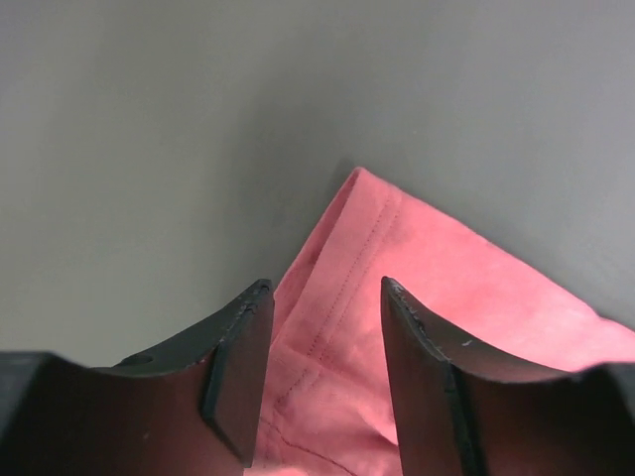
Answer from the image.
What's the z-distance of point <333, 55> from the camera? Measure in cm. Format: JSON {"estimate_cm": 17.2}
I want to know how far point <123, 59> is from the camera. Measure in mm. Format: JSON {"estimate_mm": 165}
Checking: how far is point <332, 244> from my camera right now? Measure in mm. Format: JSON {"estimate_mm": 165}
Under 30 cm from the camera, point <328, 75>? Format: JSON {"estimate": true}
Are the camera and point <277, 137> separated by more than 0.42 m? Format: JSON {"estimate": false}
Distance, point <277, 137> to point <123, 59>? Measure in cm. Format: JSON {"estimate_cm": 7.3}
